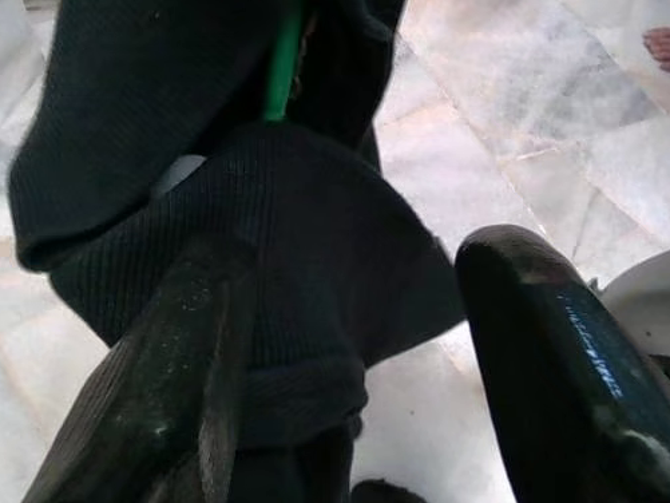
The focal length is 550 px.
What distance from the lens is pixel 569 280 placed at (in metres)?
0.075

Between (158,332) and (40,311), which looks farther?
(40,311)

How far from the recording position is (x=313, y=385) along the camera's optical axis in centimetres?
11.0

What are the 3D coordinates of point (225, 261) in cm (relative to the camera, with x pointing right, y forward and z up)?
(-1.7, 8.3, -0.2)

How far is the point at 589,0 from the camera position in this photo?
1.041 metres

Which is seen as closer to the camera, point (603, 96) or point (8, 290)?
point (8, 290)

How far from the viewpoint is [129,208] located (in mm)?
109

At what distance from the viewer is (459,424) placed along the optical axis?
0.751 metres

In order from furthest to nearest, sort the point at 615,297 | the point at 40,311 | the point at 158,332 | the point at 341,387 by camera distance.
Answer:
the point at 40,311
the point at 615,297
the point at 341,387
the point at 158,332

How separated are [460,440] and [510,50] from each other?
2.326 feet

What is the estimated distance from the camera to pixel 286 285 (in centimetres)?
11.7

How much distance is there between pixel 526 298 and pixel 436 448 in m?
0.734

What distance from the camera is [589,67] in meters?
0.991

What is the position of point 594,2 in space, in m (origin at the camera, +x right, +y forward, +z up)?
(0.512, 1.040, 0.493)

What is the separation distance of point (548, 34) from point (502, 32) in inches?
3.57

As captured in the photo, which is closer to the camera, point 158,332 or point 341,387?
point 158,332

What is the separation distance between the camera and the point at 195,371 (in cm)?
6.2

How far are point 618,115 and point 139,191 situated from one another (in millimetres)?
1028

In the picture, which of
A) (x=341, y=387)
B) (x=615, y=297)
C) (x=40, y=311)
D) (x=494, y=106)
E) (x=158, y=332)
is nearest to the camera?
(x=158, y=332)

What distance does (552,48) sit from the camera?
1.007m

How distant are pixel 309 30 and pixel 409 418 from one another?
2.335ft

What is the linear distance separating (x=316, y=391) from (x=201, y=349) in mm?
50

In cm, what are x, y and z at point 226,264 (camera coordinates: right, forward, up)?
(-1.7, 8.2, -0.2)
